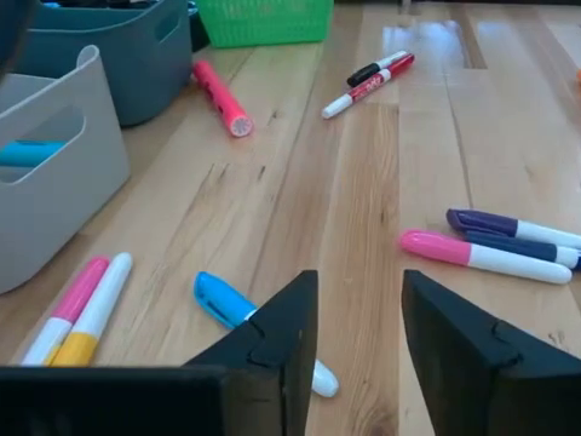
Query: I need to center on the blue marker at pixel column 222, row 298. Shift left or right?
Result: left
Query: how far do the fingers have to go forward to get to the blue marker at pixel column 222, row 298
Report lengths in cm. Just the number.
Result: 6.6
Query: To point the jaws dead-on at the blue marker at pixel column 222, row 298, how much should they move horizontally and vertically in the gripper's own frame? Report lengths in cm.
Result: left: 6.0, down: 4.3
